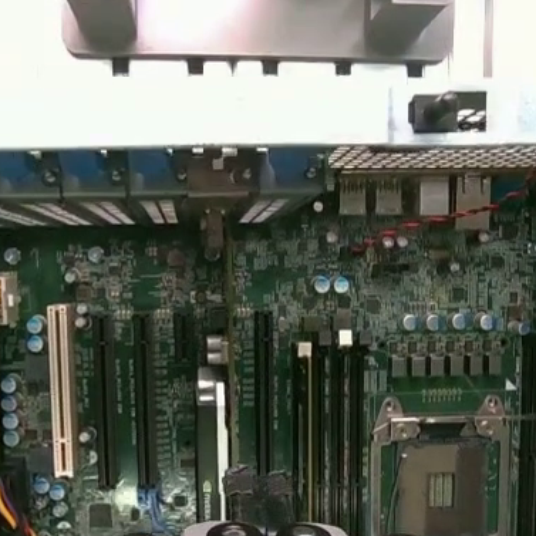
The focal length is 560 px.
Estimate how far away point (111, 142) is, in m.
0.133
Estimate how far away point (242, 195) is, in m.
0.177
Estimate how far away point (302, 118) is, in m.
0.135
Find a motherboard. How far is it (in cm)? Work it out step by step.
Location: (329, 347)
Opposite edges: (0, 369), (522, 369)
Apparent span = 522 - 0 = 522 px
Real span ≈ 27.4 cm
Distance from the camera = focal length · real span / apparent span = 560 · 27.4 / 522 = 29.4 cm
